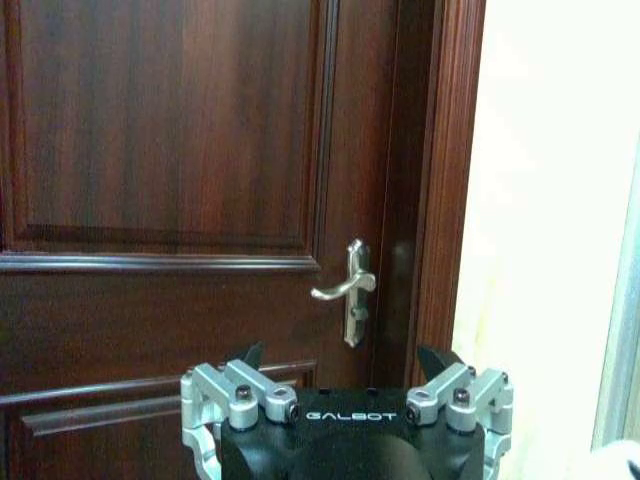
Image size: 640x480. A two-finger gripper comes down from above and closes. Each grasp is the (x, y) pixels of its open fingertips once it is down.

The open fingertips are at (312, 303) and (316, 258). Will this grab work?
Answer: No

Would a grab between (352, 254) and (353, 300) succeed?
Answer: Yes

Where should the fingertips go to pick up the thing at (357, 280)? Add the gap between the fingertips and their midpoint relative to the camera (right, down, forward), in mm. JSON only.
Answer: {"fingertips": [[344, 296], [345, 260]], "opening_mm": 48, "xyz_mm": [34, 44, 560]}

